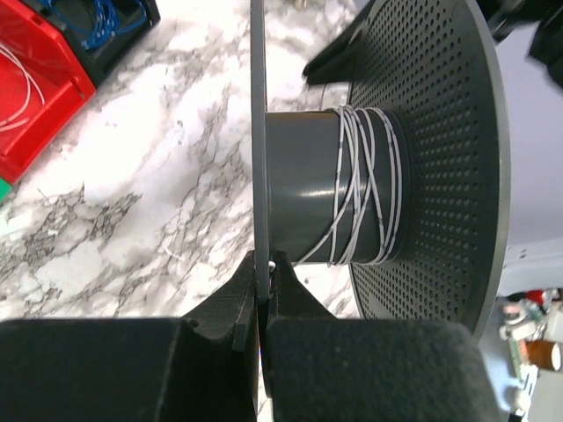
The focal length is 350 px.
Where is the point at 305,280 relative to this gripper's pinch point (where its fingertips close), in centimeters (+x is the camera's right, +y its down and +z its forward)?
(3.8, 7.8, 35.8)

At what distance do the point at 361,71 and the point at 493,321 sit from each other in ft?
2.709

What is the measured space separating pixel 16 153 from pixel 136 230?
131mm

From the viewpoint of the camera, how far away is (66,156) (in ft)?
1.139

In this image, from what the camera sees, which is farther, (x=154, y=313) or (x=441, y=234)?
(x=154, y=313)

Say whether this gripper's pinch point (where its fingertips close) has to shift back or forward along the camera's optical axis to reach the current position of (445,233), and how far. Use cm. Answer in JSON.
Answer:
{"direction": "back", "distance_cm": 2.6}

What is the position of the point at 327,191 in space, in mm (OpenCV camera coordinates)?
(19, -10, 149)

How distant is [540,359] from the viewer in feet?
2.763

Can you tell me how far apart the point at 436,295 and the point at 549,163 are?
72.0 centimetres

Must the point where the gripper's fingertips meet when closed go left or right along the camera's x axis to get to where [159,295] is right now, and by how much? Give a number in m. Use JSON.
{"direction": "left", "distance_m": 0.133}

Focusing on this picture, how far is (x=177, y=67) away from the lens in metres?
0.430

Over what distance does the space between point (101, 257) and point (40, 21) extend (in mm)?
216

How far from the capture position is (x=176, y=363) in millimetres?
38

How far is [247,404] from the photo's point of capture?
7.6 centimetres

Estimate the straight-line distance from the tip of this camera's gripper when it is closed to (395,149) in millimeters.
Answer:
73

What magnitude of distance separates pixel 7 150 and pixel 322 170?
11.11 inches

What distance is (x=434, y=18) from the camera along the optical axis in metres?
0.132

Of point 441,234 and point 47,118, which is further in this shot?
point 47,118

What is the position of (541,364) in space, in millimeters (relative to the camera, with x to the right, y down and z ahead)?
(636, 369, 843)

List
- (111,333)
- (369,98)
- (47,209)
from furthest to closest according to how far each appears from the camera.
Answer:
(47,209)
(369,98)
(111,333)

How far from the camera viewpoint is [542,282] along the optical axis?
1.516ft

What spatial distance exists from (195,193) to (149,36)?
19.8 cm

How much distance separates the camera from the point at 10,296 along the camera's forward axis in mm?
308

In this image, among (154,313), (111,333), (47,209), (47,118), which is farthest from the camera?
(154,313)

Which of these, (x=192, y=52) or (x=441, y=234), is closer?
(x=441, y=234)

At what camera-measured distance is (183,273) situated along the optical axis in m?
0.403

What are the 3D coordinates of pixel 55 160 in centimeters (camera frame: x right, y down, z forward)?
(-22.9, -5.5, 34.2)
